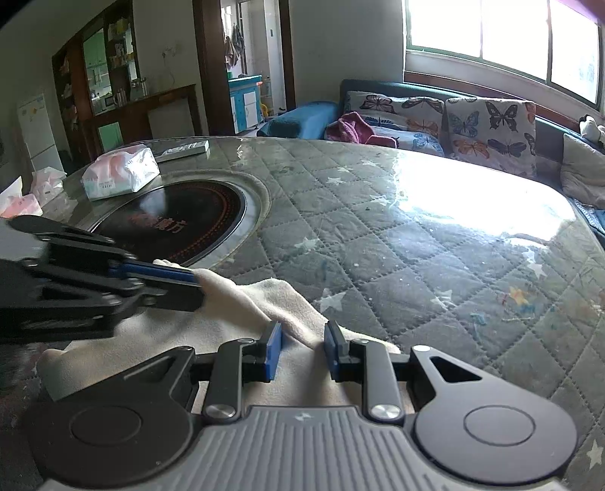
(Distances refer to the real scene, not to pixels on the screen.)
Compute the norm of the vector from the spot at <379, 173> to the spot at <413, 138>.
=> approx 119.9 centimetres
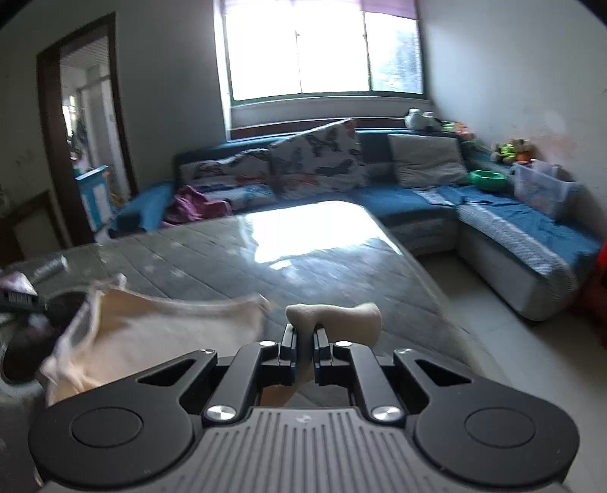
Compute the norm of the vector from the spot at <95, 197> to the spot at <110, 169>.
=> approx 102.4 centimetres
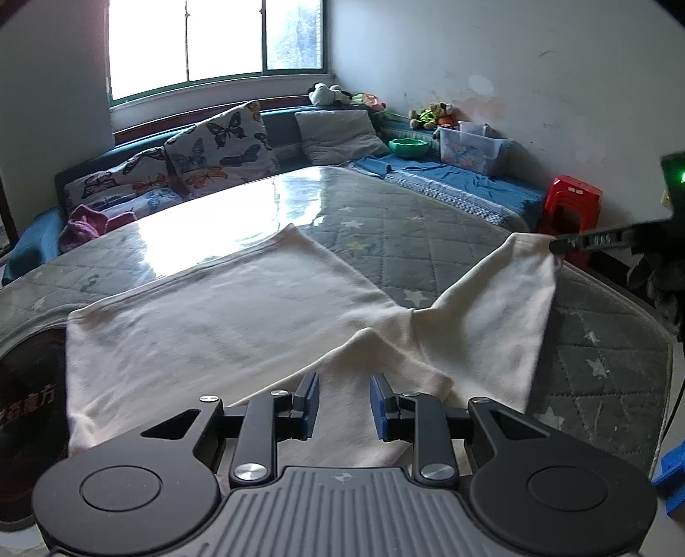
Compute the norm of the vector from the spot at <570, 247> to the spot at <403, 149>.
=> approx 186.8 centimetres
